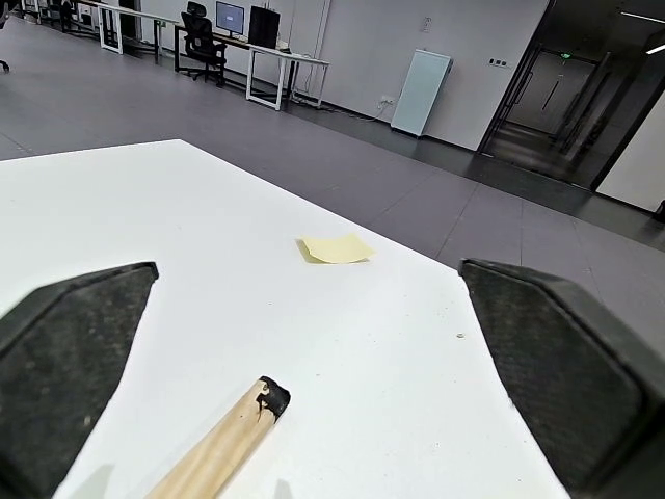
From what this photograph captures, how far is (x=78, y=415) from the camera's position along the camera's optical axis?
6.5cm

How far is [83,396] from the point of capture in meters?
0.066

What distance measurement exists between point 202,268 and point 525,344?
0.291m

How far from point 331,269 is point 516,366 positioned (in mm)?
288

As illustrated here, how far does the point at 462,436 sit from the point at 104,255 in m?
0.334

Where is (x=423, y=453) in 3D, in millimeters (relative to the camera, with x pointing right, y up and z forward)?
(64, -127, 205)

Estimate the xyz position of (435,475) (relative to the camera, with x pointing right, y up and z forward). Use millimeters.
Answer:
(69, -135, 196)

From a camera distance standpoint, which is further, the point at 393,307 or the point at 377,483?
the point at 393,307

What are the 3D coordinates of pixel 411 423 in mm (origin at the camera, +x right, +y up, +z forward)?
(61, -116, 220)

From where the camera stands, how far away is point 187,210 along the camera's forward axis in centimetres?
39.1

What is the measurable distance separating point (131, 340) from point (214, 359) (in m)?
0.156

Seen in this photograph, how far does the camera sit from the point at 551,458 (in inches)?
2.43

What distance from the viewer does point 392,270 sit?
382 millimetres

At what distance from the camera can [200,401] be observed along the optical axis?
0.199 metres

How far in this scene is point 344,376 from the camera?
0.240 m

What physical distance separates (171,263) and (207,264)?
3.2 centimetres

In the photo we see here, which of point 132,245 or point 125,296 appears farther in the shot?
point 132,245

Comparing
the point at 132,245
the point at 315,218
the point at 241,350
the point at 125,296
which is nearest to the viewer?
the point at 125,296

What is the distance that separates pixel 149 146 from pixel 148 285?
54.6 cm

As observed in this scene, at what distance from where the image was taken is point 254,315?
27.3 centimetres

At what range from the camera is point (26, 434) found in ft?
0.171

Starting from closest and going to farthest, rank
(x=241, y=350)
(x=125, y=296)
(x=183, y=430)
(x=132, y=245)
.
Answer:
(x=125, y=296) < (x=183, y=430) < (x=241, y=350) < (x=132, y=245)

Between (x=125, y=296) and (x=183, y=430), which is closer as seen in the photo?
(x=125, y=296)
